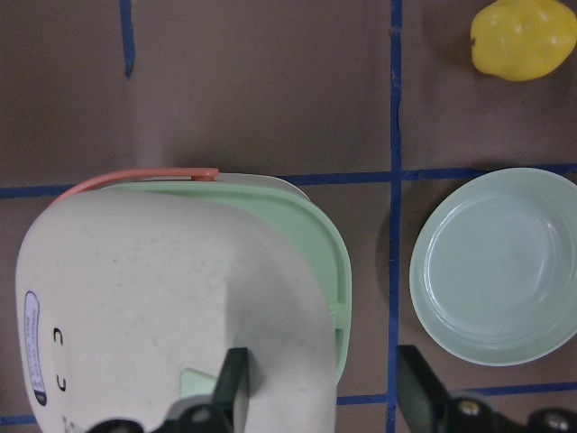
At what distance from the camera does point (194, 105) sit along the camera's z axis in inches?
15.66

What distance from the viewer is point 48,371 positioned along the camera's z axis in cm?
22.2

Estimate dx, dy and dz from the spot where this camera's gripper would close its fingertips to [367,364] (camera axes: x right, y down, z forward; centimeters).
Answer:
(6.8, 10.3, 29.0)

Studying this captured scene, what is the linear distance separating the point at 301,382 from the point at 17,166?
1.238 feet

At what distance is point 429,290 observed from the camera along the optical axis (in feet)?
1.400

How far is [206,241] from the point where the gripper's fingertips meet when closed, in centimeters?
6.7

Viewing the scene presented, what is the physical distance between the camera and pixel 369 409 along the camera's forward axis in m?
0.457

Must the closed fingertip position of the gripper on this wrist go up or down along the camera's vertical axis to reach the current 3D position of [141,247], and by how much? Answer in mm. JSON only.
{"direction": "up", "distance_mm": 46}

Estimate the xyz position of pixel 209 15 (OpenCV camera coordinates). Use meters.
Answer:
(-0.078, -0.183, 0.385)

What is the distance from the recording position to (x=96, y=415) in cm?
19.9

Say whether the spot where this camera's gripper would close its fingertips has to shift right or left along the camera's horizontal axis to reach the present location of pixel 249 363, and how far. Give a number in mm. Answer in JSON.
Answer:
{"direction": "left", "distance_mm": 27}

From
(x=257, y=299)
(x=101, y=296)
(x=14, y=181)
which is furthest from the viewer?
(x=14, y=181)

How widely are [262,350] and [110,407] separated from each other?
9.0 cm

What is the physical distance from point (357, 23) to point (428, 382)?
1.151 feet

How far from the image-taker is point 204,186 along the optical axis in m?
0.247

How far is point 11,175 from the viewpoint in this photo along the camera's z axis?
399 mm

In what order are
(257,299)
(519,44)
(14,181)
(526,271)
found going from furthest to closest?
(526,271) > (14,181) > (519,44) > (257,299)

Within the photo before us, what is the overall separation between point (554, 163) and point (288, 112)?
10.83 inches

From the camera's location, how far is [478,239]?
421 millimetres

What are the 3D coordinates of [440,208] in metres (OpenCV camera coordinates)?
(0.143, -0.005, 0.407)

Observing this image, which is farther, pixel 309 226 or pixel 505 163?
pixel 505 163

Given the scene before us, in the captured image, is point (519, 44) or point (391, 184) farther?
point (391, 184)

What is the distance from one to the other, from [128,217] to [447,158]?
329 millimetres

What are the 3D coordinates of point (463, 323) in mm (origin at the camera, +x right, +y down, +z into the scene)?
(177, 114, 434)

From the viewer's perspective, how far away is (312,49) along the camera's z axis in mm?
394

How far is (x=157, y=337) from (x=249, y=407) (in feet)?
0.165
